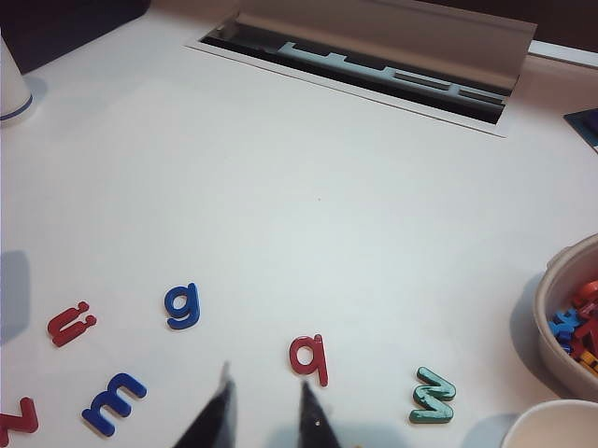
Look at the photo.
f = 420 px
what's the forward distance to the bowl at pixel <574, 266> from the fingertips along the gripper's axis
Roughly is fine. The approach-axis offset between the TCP and the bowl at pixel <574, 266> is 6 inches.
Would lining up on the bowl at pixel <574, 266> mean heading right? (yes/no) yes
